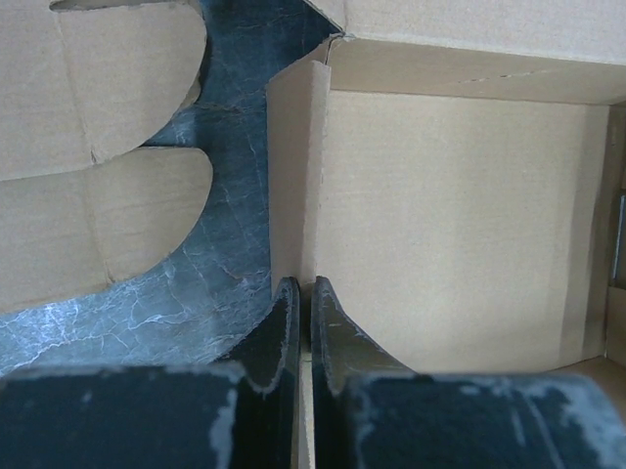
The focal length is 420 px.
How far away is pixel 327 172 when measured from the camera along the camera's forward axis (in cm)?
19.5

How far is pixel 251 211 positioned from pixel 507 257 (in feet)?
0.501

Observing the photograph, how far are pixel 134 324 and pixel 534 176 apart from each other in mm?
228

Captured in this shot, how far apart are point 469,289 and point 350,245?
0.084 m

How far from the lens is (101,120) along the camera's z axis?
0.161 metres

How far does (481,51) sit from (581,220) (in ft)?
0.555

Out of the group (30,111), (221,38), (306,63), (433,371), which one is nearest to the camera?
(306,63)

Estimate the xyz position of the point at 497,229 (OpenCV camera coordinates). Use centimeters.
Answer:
(10.6, -0.3, 24.2)

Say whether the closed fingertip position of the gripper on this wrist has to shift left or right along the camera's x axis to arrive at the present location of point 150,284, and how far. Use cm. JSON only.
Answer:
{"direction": "left", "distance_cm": 7.1}

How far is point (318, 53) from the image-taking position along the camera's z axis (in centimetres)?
13.1

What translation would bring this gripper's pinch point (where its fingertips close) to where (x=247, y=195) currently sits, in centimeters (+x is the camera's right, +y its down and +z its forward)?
(-2.9, -3.7, 5.1)

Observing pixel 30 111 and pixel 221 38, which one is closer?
pixel 30 111

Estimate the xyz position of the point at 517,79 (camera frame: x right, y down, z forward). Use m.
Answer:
(0.090, -0.068, 0.185)

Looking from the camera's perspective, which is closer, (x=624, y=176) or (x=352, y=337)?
(x=352, y=337)

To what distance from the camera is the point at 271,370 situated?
7.4cm

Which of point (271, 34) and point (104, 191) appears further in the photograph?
point (271, 34)

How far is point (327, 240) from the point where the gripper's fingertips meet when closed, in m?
0.057

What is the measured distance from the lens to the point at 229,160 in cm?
19.5

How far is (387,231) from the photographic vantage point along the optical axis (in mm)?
214

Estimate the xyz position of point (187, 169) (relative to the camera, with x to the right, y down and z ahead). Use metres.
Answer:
(-0.053, -0.027, 0.178)

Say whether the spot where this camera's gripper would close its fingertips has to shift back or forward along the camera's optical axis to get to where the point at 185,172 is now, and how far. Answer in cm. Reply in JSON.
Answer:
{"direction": "forward", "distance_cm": 2.9}

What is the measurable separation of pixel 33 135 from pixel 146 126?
0.130 ft

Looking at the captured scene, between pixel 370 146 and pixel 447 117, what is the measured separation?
1.85 inches

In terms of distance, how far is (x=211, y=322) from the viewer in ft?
0.659

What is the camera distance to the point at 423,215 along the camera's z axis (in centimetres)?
22.1

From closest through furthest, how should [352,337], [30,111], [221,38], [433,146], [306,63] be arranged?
[352,337]
[306,63]
[30,111]
[221,38]
[433,146]

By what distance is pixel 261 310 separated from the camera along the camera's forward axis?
20.9 centimetres
